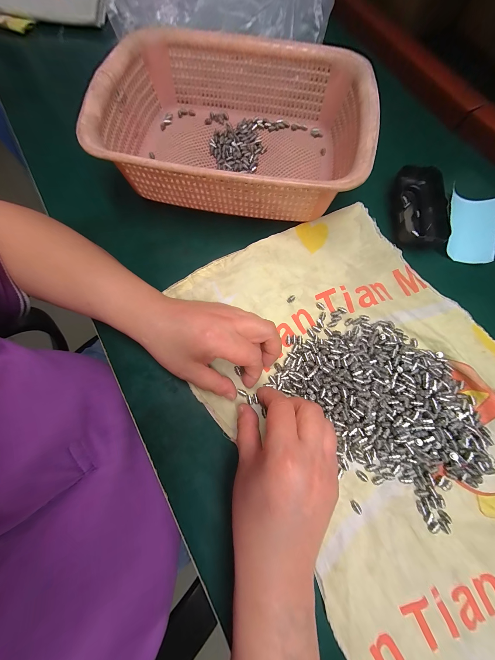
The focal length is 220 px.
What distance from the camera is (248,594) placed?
0.438 ft

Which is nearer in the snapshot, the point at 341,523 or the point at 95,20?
the point at 341,523

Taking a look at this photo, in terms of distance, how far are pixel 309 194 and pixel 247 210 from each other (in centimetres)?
7.0

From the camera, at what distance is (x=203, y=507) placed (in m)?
0.195

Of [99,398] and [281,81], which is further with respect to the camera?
[281,81]

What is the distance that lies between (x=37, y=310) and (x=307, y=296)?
521 mm

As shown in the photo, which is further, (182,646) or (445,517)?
(182,646)

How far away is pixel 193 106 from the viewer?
12.27 inches

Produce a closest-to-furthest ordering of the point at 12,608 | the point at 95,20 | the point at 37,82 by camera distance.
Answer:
the point at 12,608, the point at 95,20, the point at 37,82

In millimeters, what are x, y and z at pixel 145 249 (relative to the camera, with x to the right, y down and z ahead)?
(-126, -100, 270)

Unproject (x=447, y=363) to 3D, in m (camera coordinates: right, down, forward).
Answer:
(0.211, 0.035, 0.230)

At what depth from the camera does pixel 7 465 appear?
14.5 centimetres

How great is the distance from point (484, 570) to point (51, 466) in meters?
0.363

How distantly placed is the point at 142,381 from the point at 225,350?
0.109 meters

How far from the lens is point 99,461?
0.186 metres

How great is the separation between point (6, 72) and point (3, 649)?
92.5 cm

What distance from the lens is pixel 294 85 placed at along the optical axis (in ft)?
0.926

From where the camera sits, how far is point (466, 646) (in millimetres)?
172

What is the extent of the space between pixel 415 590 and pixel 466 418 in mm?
152

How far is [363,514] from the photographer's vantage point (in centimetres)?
19.5

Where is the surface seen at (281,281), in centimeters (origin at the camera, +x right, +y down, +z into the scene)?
(4.0, -5.7, 25.6)

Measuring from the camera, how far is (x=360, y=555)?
0.188 meters

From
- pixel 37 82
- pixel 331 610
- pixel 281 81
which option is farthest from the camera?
pixel 37 82
